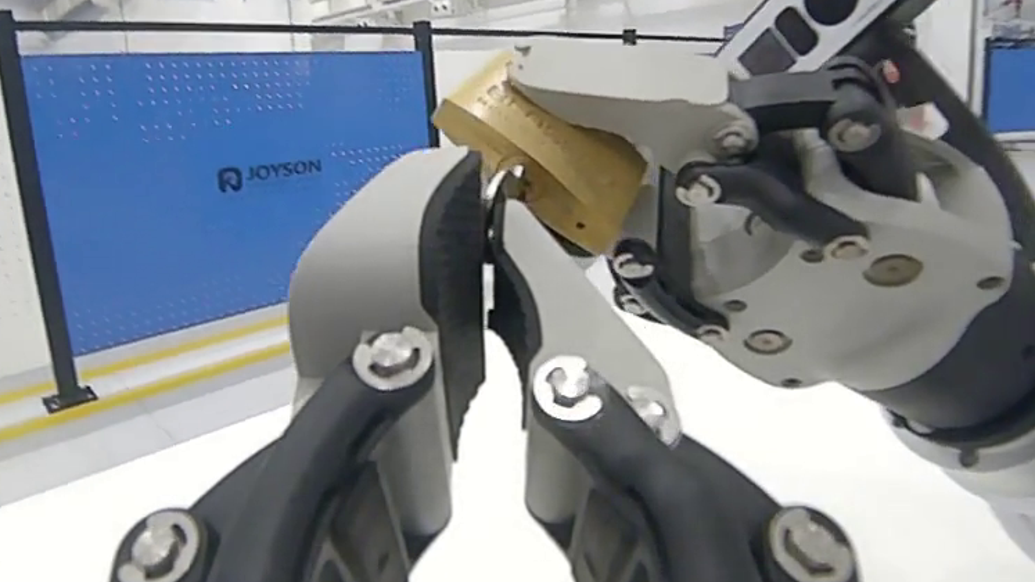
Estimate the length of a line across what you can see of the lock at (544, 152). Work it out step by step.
Physical size: about 4.6 cm
Edges: (457, 87), (626, 213)
Size in pixels = sqrt((626 - 457)^2 + (213 - 87)^2) = 211 px
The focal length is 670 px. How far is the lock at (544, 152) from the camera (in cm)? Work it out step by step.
Depth = focal length * physical size / size in pixels = 670 * 4.6 / 211 = 14.6 cm
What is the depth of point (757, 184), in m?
0.14
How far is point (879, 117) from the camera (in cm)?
13.6
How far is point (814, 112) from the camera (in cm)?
13.9
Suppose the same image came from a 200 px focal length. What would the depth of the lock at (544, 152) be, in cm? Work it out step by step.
Depth = focal length * physical size / size in pixels = 200 * 4.6 / 211 = 4.4 cm
